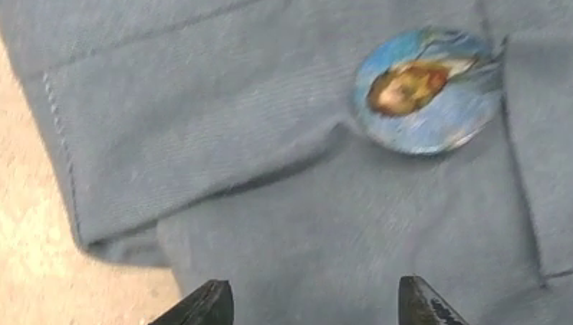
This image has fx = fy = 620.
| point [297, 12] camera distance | 0.176 m |
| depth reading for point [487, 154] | 0.188 m |
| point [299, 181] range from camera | 0.183 m |
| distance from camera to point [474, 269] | 0.187 m |
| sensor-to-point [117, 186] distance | 0.175 m |
